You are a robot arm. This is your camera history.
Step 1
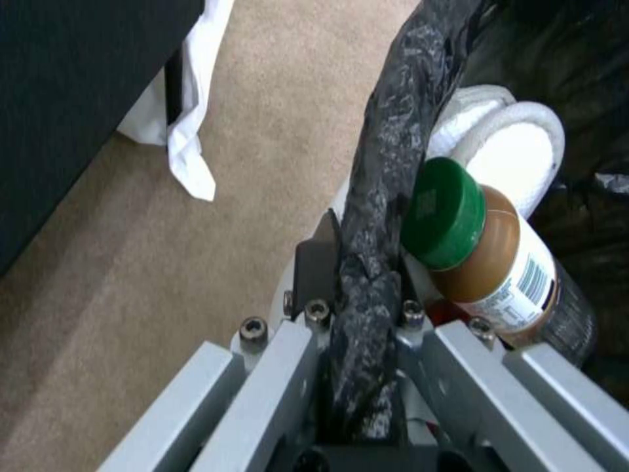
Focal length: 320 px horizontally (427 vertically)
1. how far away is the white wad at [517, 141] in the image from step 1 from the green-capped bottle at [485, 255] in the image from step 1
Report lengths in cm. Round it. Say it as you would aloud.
Six centimetres
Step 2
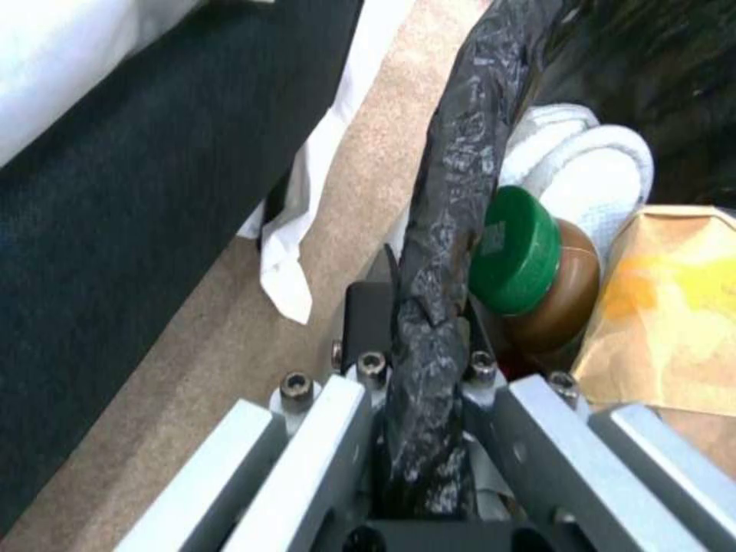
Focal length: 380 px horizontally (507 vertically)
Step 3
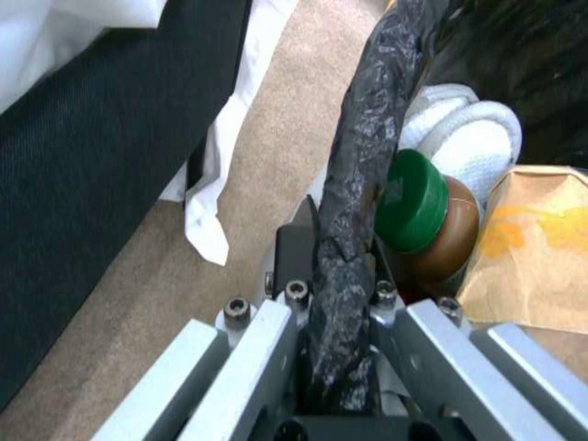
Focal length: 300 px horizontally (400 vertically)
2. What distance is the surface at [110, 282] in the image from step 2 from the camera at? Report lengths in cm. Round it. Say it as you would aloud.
Fifteen centimetres
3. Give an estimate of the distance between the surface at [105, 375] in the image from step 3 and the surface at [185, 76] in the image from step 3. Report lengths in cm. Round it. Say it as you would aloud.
Thirty-one centimetres
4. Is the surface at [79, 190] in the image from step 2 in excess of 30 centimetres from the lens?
Nope
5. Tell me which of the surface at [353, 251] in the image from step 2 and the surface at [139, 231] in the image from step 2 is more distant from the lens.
The surface at [353, 251] in the image from step 2
